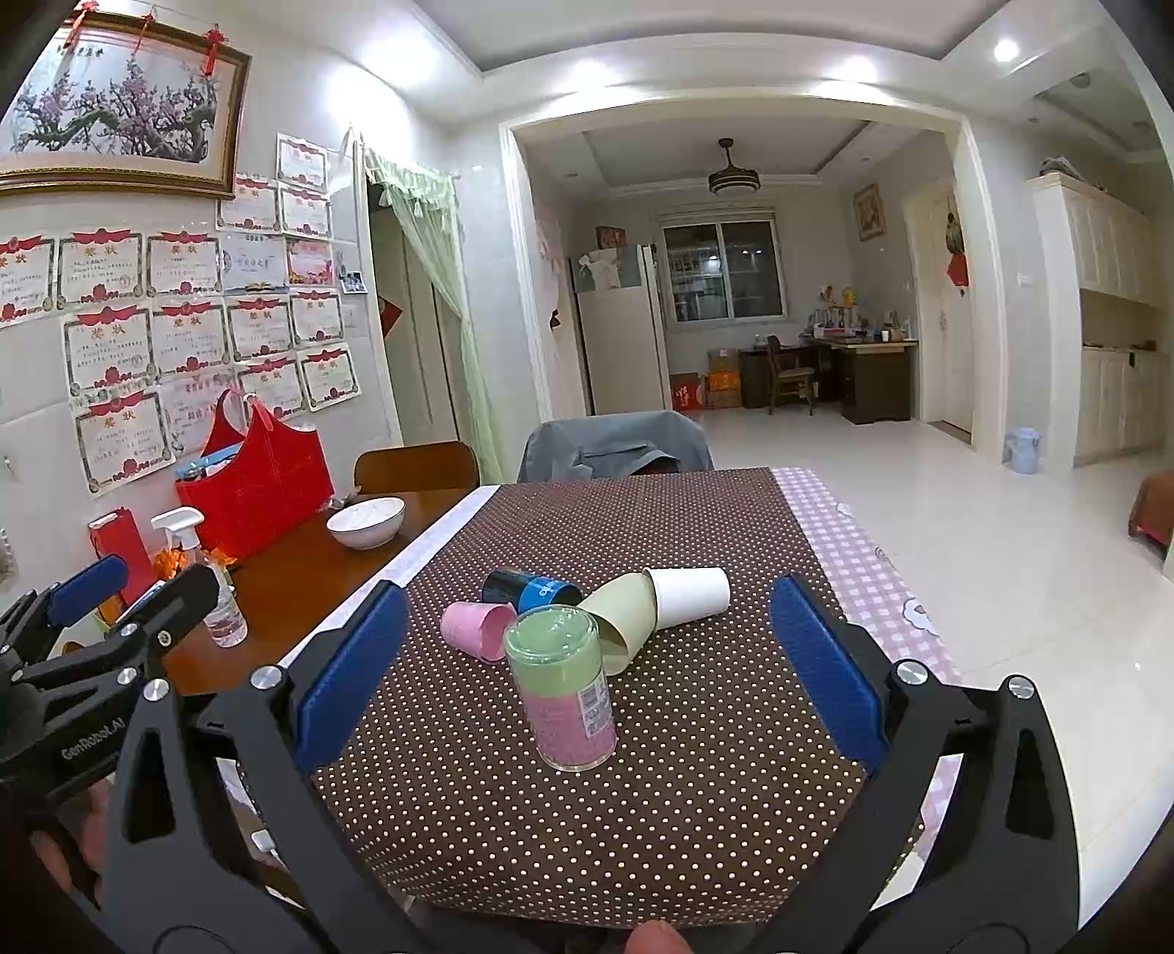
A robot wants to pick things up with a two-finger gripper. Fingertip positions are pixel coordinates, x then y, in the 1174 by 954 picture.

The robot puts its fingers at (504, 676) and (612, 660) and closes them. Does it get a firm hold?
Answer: Yes

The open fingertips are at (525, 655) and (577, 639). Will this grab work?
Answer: No

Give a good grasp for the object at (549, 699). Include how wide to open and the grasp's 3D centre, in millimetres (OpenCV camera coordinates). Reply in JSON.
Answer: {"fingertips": [[498, 674], [615, 648]], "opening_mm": 87, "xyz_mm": [-23, 149, 305]}

